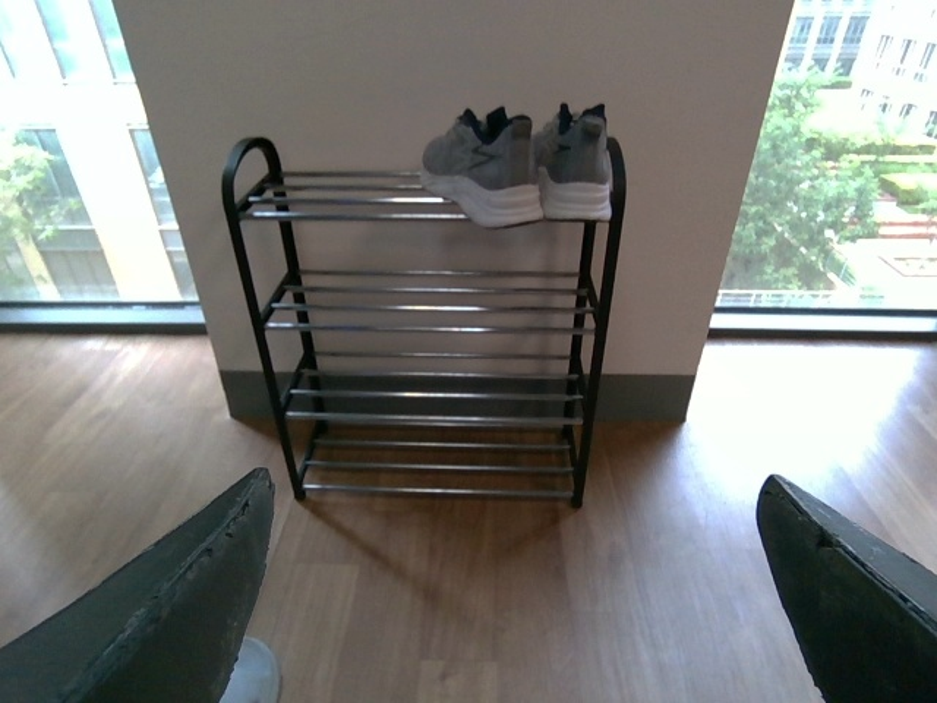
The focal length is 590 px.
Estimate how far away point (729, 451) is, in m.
1.097
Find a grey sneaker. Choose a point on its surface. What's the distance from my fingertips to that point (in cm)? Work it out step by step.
Where the fingertips would meet: at (514, 489), depth ~ 10.0 cm
Grey sneaker: at (479, 164), depth ~ 62.7 cm
Ahead = object depth - fingertip depth = 62.7 - 10.0 = 52.7 cm
Right of the fingertips ~ 0.4 cm
Down from the fingertips ~ -23.1 cm
Total distance = sqrt(ahead**2 + right**2 + down**2) = sqrt(52.7**2 + 0.4**2 + (-23.1)**2) = 57.5 cm
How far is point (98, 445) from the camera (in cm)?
111.5
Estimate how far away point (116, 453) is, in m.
1.098
